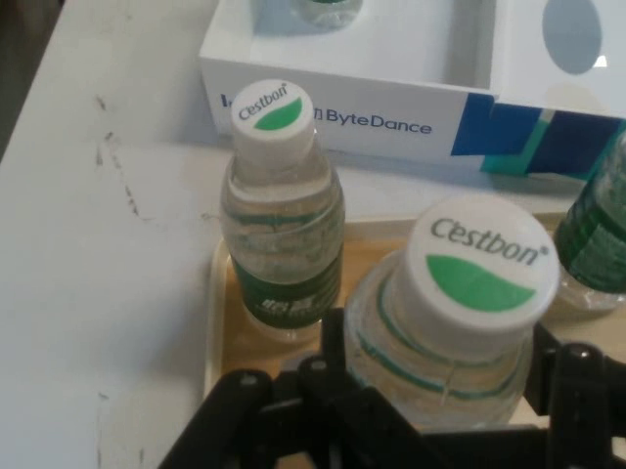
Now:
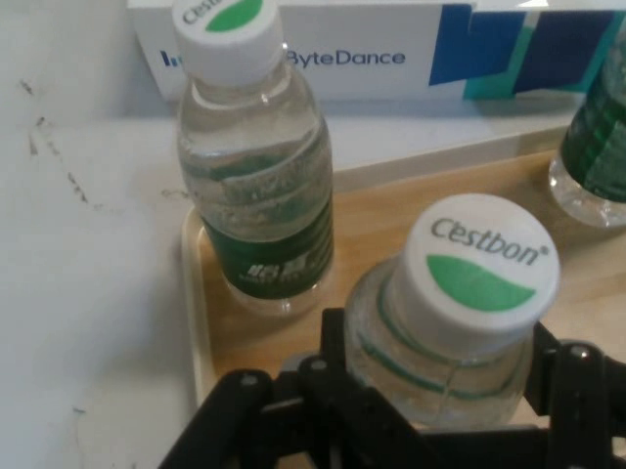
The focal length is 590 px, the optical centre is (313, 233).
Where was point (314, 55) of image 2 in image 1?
[352, 116]
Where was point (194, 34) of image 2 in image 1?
[245, 129]
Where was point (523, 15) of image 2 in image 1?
[540, 110]
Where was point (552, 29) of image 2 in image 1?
[564, 126]
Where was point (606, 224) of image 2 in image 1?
[589, 306]
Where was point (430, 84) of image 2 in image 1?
[452, 154]
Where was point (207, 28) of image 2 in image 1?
[256, 126]
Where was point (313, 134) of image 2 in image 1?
[331, 205]
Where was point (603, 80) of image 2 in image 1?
[593, 187]
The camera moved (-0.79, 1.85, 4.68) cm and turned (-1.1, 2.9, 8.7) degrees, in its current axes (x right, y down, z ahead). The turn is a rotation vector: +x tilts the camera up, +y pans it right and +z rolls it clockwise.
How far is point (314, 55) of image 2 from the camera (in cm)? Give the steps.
In image 1: (352, 116)
Lens distortion: small
Without the rotation = (352, 116) rotated by (1.1, -2.9, -8.7) degrees = (303, 102)
Disparity in y = 102 - 55 = 47 px
Pixels from centre = 102 - 233 = -131 px
Depth = (focal length × move down - pixels from centre × move ahead) / disparity = (590 × 1.85 - (-131) × 4.68) / 47 = (1091.5 - (-613.08)) / 47 = 1704.58 / 47 = 36.3 cm
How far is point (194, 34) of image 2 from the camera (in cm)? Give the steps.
In image 1: (245, 129)
Lens distortion: small
Without the rotation = (245, 129) rotated by (1.1, -2.9, -8.7) degrees = (198, 130)
Disparity in y = 130 - 34 = 96 px
Pixels from centre = 130 - 233 = -103 px
Depth = (focal length × move down - pixels from centre × move ahead) / disparity = (590 × 1.85 - (-103) × 4.68) / 96 = (1091.5 - (-482.04)) / 96 = 1573.54 / 96 = 16.4 cm
